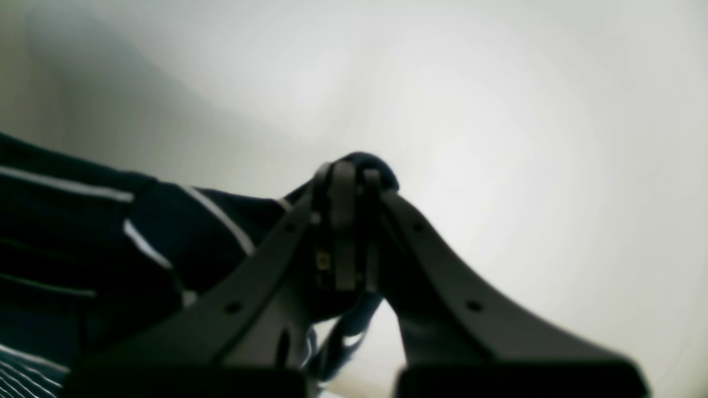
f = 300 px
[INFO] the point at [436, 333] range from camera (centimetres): 6
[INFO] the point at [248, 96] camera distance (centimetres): 33
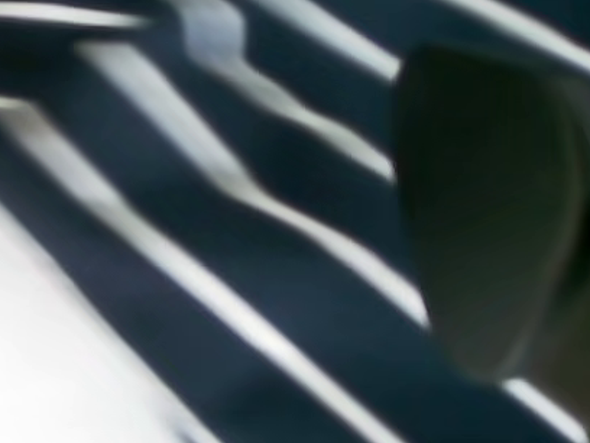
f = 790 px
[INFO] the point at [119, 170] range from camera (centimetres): 22
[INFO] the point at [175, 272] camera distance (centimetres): 22
